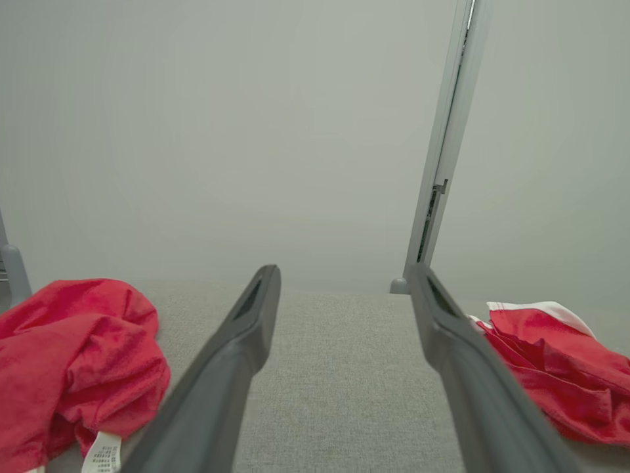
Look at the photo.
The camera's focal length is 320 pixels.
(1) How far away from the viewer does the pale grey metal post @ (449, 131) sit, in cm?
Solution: Roughly 69.4 centimetres from the viewpoint.
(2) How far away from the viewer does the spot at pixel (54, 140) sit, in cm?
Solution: Roughly 73.5 centimetres from the viewpoint.
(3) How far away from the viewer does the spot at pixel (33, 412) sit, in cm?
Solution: Roughly 19.5 centimetres from the viewpoint.
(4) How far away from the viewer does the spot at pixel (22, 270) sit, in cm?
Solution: Roughly 83.3 centimetres from the viewpoint.
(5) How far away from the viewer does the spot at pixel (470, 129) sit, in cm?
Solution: Roughly 68.6 centimetres from the viewpoint.
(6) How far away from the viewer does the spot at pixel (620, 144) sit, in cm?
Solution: Roughly 67.2 centimetres from the viewpoint.
